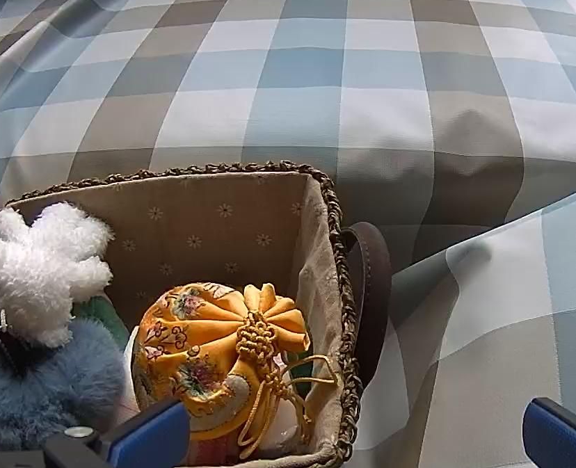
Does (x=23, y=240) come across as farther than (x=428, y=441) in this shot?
Yes

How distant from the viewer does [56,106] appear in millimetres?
393

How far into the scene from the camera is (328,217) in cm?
28.4

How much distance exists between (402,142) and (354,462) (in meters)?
0.20

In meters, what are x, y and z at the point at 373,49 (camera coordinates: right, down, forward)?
(0.067, -0.153, 0.406)

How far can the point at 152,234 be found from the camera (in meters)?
0.34

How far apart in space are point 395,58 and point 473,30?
9.7cm

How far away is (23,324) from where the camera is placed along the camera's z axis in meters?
0.23

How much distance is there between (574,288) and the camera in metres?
0.19

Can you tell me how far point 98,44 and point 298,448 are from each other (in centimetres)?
41.4

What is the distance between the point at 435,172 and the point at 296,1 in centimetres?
27.0

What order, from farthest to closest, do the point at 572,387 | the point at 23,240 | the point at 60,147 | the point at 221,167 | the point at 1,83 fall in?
the point at 1,83
the point at 60,147
the point at 221,167
the point at 23,240
the point at 572,387

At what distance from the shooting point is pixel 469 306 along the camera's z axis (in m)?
0.23

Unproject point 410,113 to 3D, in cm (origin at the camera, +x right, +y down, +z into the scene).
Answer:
(8.3, -8.4, 34.5)

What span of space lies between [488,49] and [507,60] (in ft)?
0.07

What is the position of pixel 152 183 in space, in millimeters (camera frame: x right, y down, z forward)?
(-85, -32, 316)

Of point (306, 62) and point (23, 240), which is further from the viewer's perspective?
point (306, 62)

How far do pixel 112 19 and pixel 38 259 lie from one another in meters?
0.36

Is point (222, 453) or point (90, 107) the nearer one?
point (222, 453)

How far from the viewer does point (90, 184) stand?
32.1cm

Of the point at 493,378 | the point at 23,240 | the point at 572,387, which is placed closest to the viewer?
the point at 572,387

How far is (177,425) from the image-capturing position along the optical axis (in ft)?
0.42

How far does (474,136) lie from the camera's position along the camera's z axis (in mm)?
331
